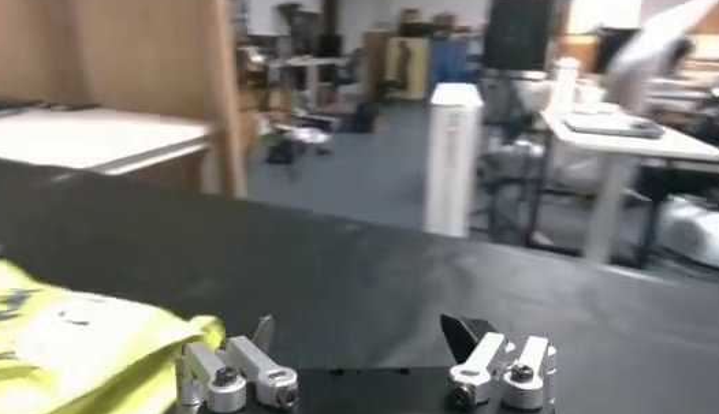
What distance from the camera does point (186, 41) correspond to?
159.5 centimetres

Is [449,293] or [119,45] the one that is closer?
[449,293]

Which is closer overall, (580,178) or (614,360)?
(614,360)

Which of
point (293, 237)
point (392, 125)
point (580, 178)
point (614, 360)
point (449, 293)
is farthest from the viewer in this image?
point (392, 125)

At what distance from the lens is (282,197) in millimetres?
3213

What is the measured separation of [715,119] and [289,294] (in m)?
2.504

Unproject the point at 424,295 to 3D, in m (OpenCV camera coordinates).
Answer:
(0.066, 0.092, 0.466)

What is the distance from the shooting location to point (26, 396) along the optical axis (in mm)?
257

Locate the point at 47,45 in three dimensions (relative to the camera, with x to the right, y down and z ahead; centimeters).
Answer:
(-143.8, -74.2, 200.3)

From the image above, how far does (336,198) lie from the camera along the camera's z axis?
10.581 feet

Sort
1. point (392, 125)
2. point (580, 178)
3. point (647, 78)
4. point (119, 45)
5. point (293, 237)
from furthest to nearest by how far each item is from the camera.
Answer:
point (392, 125)
point (580, 178)
point (647, 78)
point (119, 45)
point (293, 237)

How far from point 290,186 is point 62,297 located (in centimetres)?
310.5

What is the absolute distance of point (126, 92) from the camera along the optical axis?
1686mm

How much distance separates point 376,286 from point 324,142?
4.306 meters

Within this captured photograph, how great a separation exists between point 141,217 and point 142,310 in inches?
12.74

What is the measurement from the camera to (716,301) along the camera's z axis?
485 millimetres

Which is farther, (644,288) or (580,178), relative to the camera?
(580,178)

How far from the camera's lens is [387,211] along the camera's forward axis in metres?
3.021

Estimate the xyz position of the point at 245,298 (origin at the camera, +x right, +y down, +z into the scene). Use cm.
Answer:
(-11.4, 9.2, 44.2)

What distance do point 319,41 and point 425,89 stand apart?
175.3 cm

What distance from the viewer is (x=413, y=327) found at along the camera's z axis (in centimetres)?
41.4

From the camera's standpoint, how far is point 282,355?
1.202ft

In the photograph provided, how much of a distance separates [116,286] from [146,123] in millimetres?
1014
